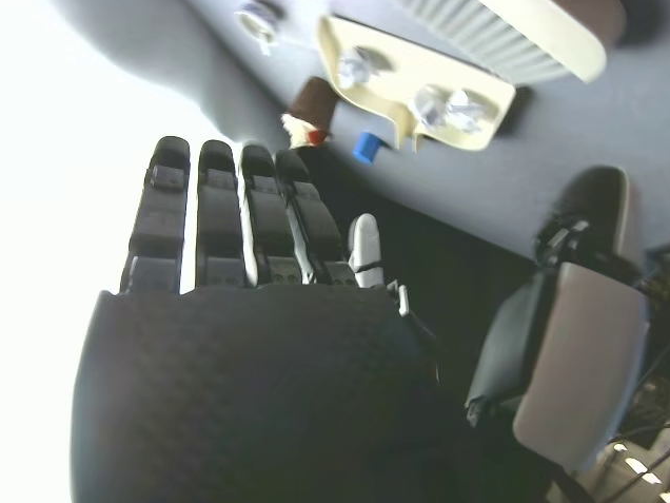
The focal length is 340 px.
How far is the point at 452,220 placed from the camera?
75.5 cm

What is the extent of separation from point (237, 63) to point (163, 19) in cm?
11.8

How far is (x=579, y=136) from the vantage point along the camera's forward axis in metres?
0.274

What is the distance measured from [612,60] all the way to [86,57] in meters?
0.476

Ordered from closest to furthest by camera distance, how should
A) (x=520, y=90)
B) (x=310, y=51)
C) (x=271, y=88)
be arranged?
(x=520, y=90) → (x=310, y=51) → (x=271, y=88)

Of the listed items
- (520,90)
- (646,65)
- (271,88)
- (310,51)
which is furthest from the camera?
(271,88)

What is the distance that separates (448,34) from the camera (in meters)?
0.244

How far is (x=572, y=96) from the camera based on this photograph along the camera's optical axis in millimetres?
238

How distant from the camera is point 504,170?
15.93 inches

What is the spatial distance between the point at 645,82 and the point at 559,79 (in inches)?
1.99

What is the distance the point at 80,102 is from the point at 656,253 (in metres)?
0.701

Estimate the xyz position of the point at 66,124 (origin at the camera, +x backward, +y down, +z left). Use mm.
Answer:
(-364, -141, 297)

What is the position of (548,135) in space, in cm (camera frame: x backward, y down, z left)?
(-29.6, -10.4, -19.0)

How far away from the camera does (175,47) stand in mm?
426

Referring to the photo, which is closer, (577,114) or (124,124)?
(577,114)

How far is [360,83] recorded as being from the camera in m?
0.381

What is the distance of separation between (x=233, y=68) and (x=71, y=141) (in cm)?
24.4

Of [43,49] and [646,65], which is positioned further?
[43,49]

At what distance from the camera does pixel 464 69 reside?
0.269 m

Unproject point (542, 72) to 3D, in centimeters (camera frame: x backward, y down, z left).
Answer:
(-23.2, -12.6, -14.5)

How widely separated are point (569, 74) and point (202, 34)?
438 millimetres

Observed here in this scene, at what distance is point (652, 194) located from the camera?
11.51 inches

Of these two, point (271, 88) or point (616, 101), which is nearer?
point (616, 101)
